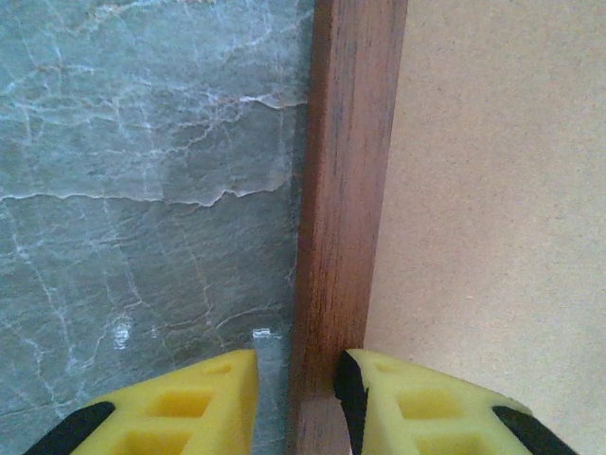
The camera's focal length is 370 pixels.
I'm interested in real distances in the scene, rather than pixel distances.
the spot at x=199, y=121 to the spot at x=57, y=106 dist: 2.9 cm
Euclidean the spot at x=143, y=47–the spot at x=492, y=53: 8.1 cm
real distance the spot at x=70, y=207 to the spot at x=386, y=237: 7.7 cm
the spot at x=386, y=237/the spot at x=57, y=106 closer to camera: the spot at x=57, y=106
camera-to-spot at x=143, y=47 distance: 7.8 cm
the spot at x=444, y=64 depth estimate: 8.9 cm
